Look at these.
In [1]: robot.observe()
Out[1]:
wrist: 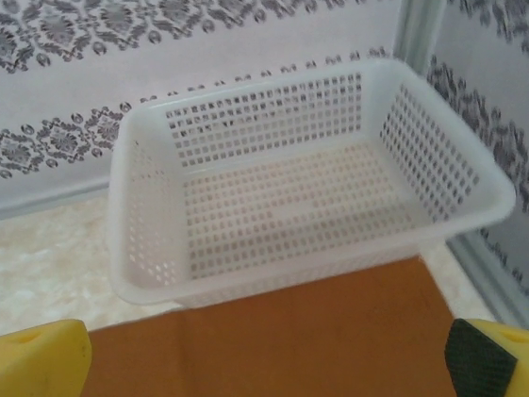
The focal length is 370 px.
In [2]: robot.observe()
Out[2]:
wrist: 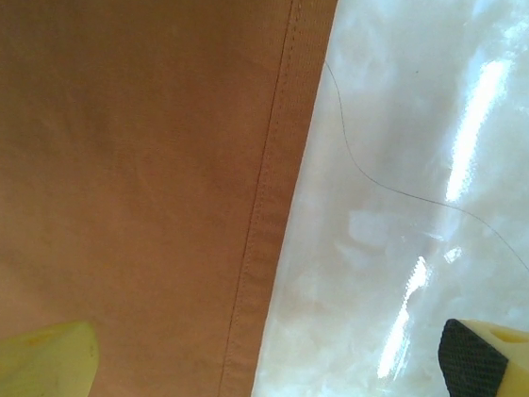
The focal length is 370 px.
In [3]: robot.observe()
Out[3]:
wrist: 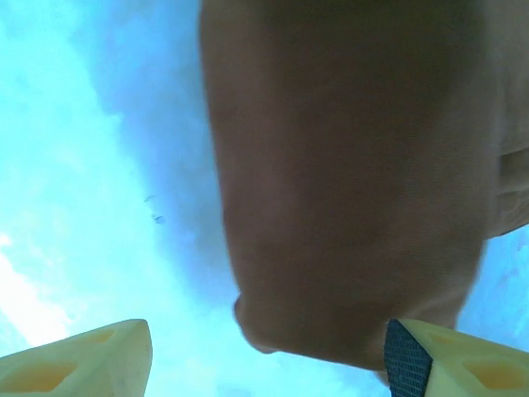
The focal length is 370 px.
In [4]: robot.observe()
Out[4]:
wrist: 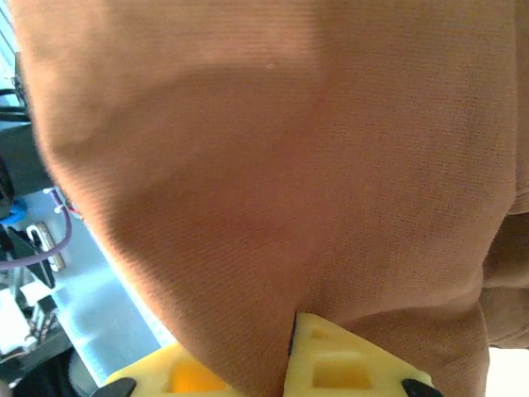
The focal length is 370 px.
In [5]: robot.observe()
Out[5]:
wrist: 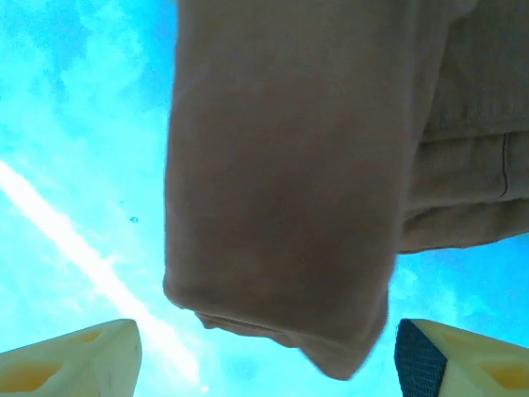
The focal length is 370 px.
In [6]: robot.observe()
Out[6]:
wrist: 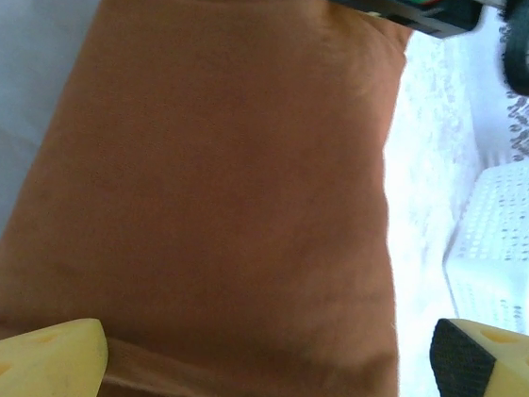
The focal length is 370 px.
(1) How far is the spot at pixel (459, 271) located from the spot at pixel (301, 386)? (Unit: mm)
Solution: 430
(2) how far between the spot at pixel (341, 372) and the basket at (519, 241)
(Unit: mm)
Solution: 416
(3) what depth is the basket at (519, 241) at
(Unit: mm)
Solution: 422
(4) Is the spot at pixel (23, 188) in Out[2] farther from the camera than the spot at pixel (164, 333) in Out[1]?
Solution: No.
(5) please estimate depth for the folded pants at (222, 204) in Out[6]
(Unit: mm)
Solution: 110
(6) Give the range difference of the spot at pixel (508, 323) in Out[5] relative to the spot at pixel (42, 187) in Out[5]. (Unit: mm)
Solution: 55
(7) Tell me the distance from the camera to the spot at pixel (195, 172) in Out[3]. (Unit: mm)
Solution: 163
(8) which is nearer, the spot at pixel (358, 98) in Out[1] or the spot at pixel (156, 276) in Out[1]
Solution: spot at pixel (156, 276) in Out[1]
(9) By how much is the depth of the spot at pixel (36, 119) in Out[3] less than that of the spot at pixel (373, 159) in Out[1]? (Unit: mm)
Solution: 356
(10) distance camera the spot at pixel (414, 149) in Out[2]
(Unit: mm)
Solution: 121
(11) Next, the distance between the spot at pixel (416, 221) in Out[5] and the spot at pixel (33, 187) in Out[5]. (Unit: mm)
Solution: 197
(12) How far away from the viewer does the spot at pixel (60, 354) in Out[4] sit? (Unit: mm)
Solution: 989
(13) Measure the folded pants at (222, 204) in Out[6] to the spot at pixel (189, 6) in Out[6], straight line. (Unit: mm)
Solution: 70
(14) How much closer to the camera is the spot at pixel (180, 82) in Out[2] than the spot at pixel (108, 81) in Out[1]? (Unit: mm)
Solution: 303
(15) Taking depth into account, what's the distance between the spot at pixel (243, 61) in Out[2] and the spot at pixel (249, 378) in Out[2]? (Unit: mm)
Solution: 135
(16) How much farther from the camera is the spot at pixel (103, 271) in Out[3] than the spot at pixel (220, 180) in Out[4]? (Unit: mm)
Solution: 79
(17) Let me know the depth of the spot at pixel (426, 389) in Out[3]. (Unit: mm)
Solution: 71
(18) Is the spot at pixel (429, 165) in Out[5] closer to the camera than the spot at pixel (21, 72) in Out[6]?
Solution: No.
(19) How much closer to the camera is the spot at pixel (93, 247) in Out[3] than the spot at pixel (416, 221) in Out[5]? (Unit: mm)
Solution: 45
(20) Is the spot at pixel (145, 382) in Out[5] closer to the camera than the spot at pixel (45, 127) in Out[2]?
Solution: No.
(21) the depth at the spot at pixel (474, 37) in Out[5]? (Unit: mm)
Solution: 173
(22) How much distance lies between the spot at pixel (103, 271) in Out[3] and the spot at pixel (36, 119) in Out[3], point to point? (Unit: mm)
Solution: 67
